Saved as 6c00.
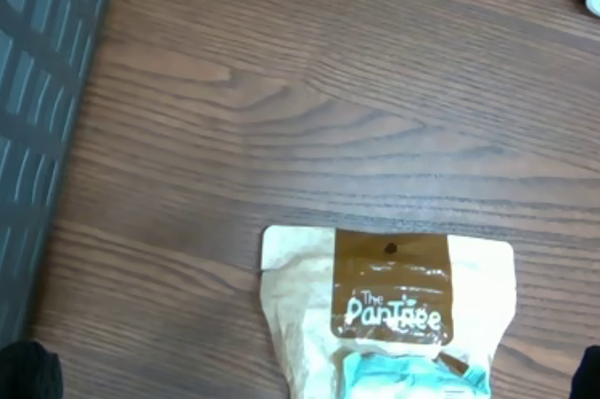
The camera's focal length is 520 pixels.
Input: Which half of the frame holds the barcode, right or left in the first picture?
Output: Right.
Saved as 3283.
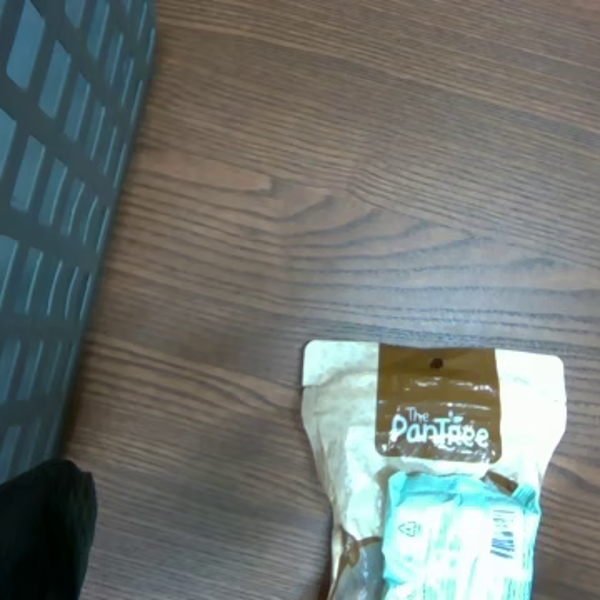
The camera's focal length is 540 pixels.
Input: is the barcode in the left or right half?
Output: Right.
